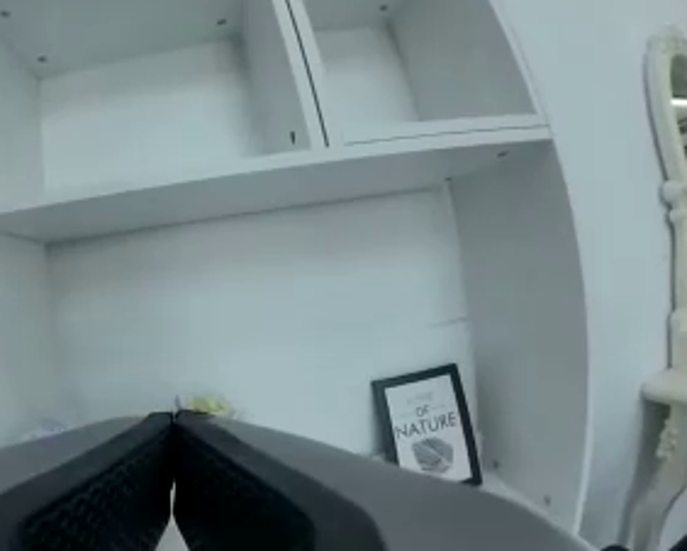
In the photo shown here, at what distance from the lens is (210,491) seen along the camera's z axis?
8.7cm

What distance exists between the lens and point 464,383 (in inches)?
26.32

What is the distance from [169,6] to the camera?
0.411m

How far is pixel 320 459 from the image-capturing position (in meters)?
0.089

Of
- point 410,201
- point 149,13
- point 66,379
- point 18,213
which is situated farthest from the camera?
point 410,201

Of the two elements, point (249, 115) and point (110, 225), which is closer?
point (110, 225)

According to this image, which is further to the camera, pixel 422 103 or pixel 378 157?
pixel 422 103

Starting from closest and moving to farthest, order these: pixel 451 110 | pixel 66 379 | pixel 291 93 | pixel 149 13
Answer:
pixel 291 93
pixel 149 13
pixel 66 379
pixel 451 110

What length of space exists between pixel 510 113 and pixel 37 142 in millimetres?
706

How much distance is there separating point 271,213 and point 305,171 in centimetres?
21.2

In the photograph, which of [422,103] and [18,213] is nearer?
[18,213]

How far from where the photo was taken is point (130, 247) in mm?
495

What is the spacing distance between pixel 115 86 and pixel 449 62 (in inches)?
21.54

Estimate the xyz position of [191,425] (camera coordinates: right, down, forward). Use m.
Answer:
(-0.039, 0.044, 0.095)

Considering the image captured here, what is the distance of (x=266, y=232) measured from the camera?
0.565 m

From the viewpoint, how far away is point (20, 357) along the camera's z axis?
0.343 m

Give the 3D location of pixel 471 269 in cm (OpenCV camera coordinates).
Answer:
(21.1, -0.8, 64.8)

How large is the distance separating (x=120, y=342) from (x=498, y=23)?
69.2cm

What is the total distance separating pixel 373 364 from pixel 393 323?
72 millimetres

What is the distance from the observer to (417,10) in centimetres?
55.7

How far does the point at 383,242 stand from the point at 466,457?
14.60 inches

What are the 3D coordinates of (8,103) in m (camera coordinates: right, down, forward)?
(-0.456, -0.248, 0.334)

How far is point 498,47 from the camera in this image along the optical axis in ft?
1.472
